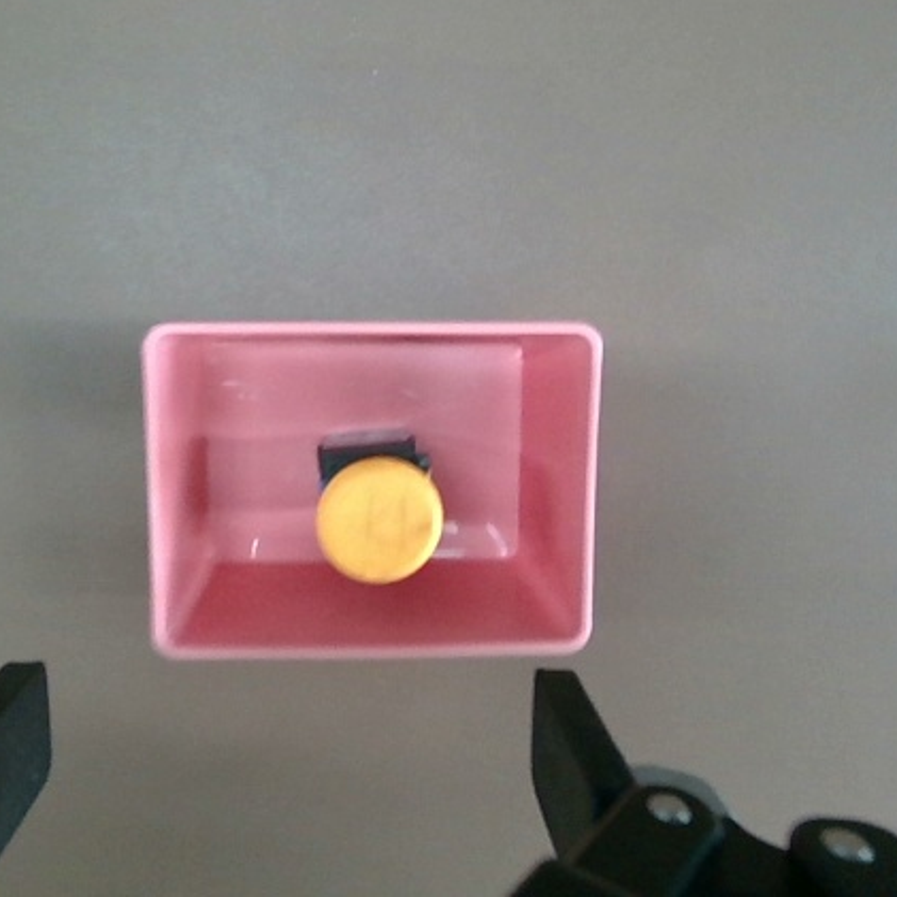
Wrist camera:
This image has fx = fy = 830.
Prompt: What is the pink bin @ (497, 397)'s position relative to the fingertips, in the tool frame?
A. left 71mm, then up 36mm, then forward 176mm
B. right 71mm, then down 36mm, then forward 176mm
C. left 71mm, then down 36mm, then forward 176mm
D. right 71mm, then up 36mm, then forward 176mm
Response: D

Prompt: How far to go forward till I'm level with the yellow button?
A. 27mm
B. 95mm
C. 177mm
D. 51mm
Response: B

Prompt: How far across, left or right, is the yellow button from the jaws, in mm?
Response: right 20mm

